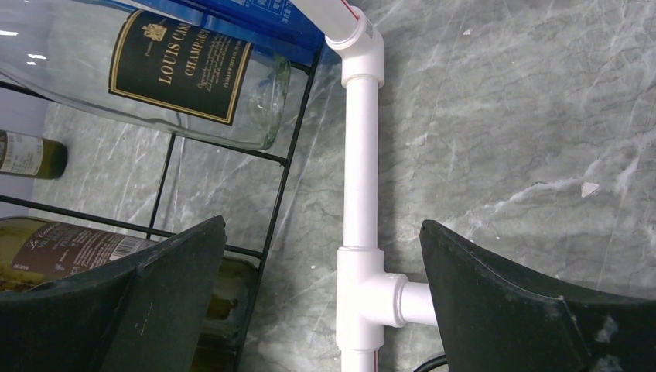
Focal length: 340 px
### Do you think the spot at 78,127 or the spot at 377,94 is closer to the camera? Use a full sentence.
When the spot at 78,127 and the spot at 377,94 are compared by distance to the camera, the closer is the spot at 377,94.

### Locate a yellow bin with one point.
I don't see the yellow bin anywhere in the frame.

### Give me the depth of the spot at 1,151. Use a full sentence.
From the viewpoint of this photo, the spot at 1,151 is 52.9 cm away.

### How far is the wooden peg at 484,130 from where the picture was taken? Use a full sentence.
I don't see any wooden peg in this image.

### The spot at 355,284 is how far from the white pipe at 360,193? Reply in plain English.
Straight-line distance, the white pipe at 360,193 to the spot at 355,284: 6.3 cm.

